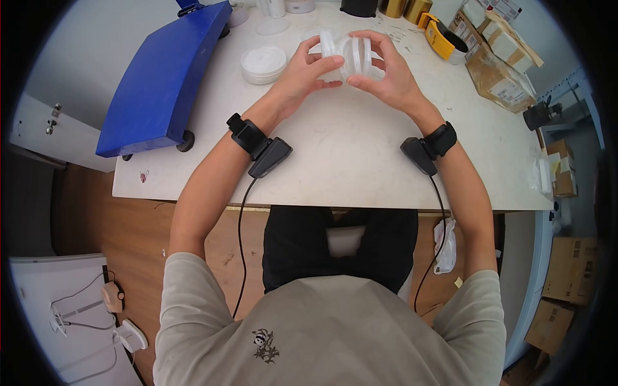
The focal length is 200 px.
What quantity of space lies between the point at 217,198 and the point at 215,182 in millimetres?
26

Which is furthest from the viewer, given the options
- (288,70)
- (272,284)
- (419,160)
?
(272,284)

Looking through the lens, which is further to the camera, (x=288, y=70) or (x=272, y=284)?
(x=272, y=284)

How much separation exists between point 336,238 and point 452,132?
0.477 m

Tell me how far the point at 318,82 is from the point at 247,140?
0.155 m

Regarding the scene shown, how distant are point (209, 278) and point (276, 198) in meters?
0.161

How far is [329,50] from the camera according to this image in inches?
8.06

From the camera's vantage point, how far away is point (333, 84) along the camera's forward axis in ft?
0.974

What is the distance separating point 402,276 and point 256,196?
0.427 metres

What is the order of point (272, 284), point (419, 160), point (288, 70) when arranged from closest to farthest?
1. point (288, 70)
2. point (419, 160)
3. point (272, 284)

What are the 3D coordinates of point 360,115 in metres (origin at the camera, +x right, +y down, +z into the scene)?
(0.091, -0.148, 0.317)

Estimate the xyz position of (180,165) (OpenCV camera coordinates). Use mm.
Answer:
(-252, -67, 331)

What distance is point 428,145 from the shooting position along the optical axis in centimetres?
25.8

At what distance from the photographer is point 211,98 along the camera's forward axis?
1.101 ft

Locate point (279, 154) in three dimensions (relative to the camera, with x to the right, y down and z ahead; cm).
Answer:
(-4.0, -6.5, 27.5)

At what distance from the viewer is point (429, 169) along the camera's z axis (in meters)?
0.272

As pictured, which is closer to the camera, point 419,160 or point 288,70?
point 288,70

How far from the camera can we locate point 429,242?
0.955 meters

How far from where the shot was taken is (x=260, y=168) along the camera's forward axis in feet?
0.917

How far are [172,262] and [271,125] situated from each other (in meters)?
0.245

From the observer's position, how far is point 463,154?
232mm

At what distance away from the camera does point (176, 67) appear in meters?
0.238
